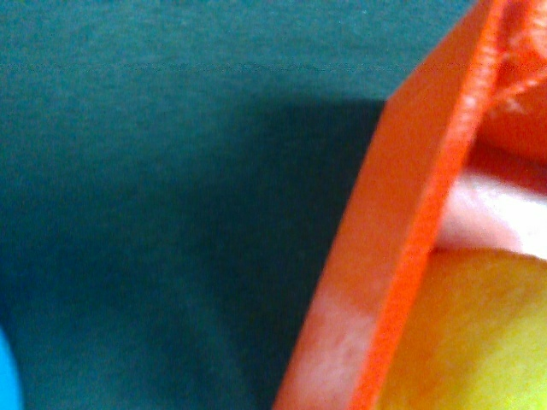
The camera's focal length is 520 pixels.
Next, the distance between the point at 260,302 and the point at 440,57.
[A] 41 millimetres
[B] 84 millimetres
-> B
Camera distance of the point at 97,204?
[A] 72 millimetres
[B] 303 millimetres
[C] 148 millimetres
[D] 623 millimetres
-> C
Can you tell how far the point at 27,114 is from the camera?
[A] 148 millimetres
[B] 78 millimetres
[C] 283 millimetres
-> A
